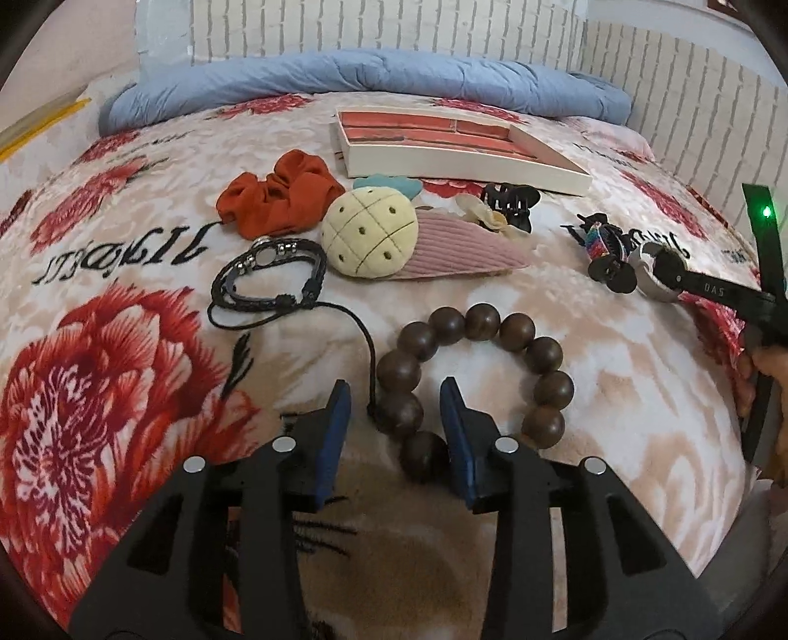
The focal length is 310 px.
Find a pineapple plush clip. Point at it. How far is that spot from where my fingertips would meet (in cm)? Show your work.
Where the fingertips would meet: at (393, 393), depth ~ 13.1 cm
Pineapple plush clip: at (370, 234), depth ~ 15.5 cm
Ahead = object depth - fingertip depth = 15.5 - 13.1 = 2.4 cm
Right of the fingertips ~ -1.2 cm
Down from the fingertips ~ -7.6 cm
Distance = sqrt(ahead**2 + right**2 + down**2) = sqrt(2.4**2 + (-1.2)**2 + (-7.6)**2) = 8.1 cm
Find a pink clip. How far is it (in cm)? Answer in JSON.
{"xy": [468, 248], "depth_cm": 17.5}
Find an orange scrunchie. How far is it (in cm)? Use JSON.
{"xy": [280, 195], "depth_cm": 21.0}
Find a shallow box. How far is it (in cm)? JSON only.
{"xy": [463, 170], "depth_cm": 29.1}
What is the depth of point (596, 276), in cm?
19.8
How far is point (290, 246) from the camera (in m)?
0.185
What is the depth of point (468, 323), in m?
0.147
